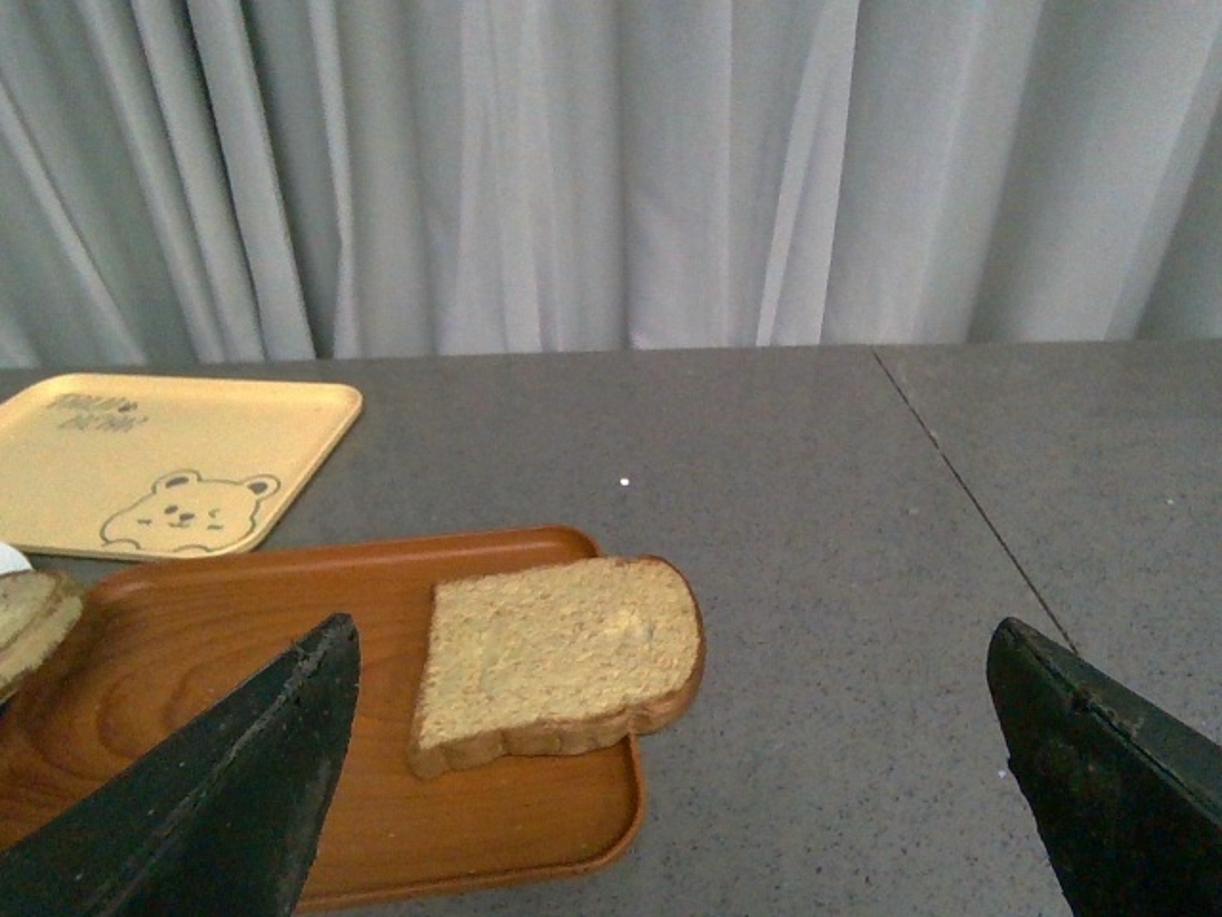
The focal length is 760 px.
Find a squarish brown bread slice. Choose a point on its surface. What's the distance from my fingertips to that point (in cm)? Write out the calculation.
Where the fingertips would meet: at (671, 638), depth: about 10.0 cm
Squarish brown bread slice: at (552, 661), depth: about 37.1 cm
Forward = object depth - fingertip depth = 37.1 - 10.0 = 27.1 cm
Right of the fingertips: about -3.7 cm
Down from the fingertips: about 7.2 cm
Distance = sqrt(forward^2 + right^2 + down^2) = sqrt(27.1^2 + (-3.7)^2 + 7.2^2) = 28.3 cm
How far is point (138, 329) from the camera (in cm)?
71.3
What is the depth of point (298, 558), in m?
0.466
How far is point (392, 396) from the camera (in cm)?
65.3
